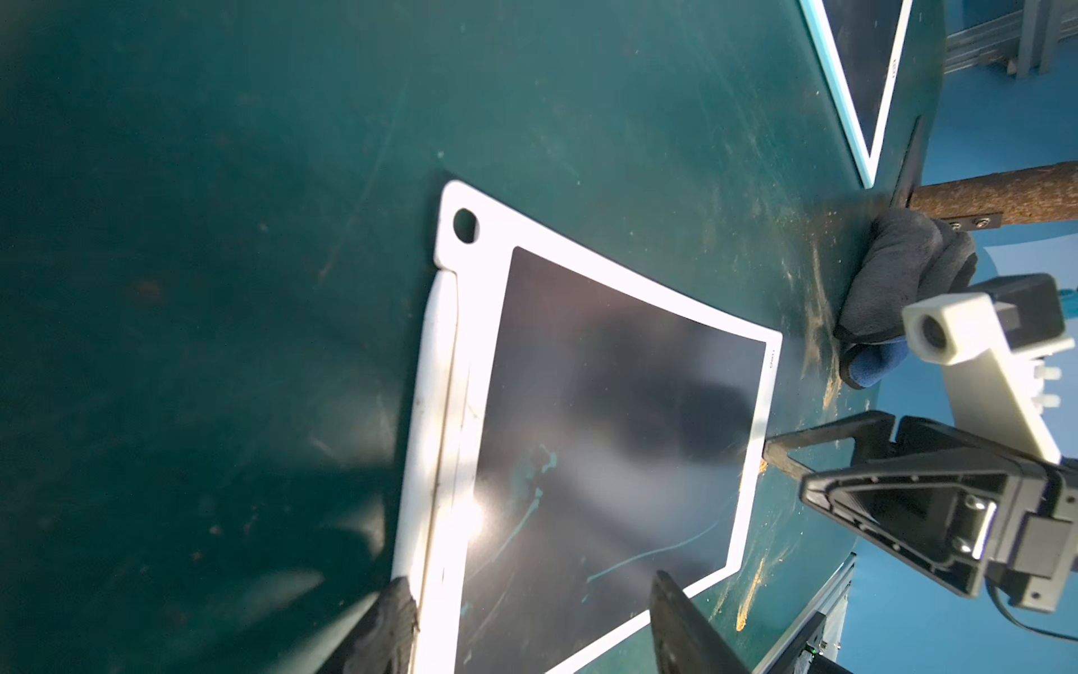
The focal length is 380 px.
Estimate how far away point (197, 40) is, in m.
0.06
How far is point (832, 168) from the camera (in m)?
0.27
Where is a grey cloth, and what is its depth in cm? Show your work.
Location: (918, 263)
Edges: (889, 340), (933, 220)
Size in pixels = √((933 - 889)² + (340 - 220)²) = 128 px
Real size ≈ 11.7 cm
Distance = focal length × real size / size in pixels = 380 × 11.7 / 128 = 34.7 cm
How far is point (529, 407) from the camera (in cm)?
11.8
